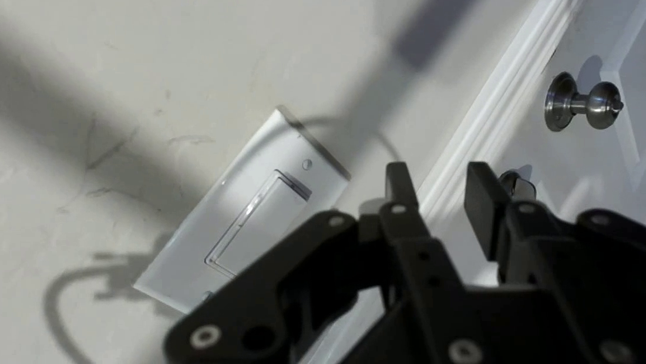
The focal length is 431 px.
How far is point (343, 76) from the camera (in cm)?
29.2
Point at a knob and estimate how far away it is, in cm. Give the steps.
Position in the image: (603, 105)
Edges: (546, 98), (617, 115)
Size in the image = √((617 − 546)² + (115 − 98)²) = 73 px
Real size ≈ 8.0 cm
Distance from the camera = focal length × real size / size in the image = 431 × 8.0 / 73 = 47.2 cm
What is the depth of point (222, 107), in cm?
24.2
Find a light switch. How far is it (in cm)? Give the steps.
Position in the image: (259, 214)
Edges: (175, 309), (317, 142)
Size in the image = √((317 − 175)² + (309 − 142)²) = 219 px
Real size ≈ 13.0 cm
Distance from the camera = focal length × real size / size in the image = 431 × 13.0 / 219 = 25.6 cm
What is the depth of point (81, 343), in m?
0.220
